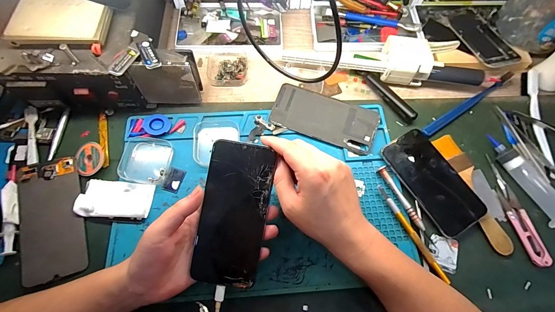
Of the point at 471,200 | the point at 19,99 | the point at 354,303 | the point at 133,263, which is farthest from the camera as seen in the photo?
the point at 19,99

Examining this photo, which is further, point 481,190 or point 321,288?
point 481,190

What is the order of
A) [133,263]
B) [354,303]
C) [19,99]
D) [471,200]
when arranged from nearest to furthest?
1. [133,263]
2. [354,303]
3. [471,200]
4. [19,99]

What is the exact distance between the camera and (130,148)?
384 millimetres

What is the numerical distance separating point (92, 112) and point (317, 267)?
0.38 m

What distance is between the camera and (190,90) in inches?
15.94

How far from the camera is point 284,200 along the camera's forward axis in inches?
11.42

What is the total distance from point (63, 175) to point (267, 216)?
0.919ft

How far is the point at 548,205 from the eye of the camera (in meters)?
0.37

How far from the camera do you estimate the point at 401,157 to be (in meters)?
0.38

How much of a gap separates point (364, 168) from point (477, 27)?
1.153ft

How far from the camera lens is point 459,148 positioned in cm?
39.9

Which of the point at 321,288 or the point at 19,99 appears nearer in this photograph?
the point at 321,288

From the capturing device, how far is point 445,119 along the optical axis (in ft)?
1.36

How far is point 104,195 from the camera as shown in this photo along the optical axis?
0.36 metres

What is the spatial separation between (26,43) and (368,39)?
0.49 metres

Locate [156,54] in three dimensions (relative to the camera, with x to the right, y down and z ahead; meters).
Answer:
(-0.150, -0.125, 0.344)

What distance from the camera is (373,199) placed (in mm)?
374

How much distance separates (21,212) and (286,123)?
0.35 m

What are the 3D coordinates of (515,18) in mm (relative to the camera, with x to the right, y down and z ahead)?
(377, -219, 445)

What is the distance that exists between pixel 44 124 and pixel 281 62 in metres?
0.36

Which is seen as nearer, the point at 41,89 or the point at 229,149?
the point at 229,149

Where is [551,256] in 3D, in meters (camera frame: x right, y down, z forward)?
(0.338, 0.124, 0.346)
